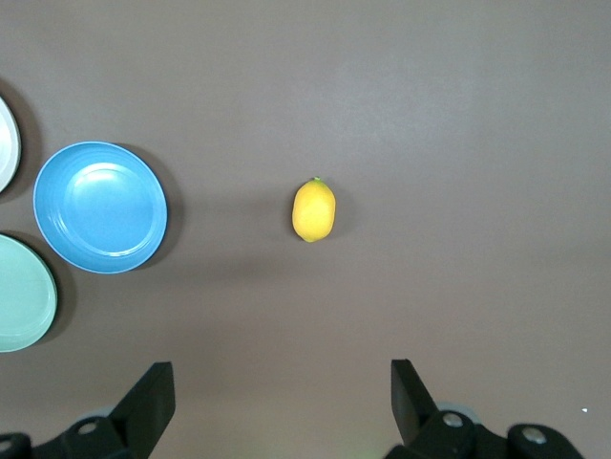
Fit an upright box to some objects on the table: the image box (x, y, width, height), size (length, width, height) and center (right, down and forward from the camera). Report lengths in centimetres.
1. blue plate: [33, 142, 134, 131]; [19.6, 19.3, 2.4]; [-31.0, -3.2, 56.6] cm

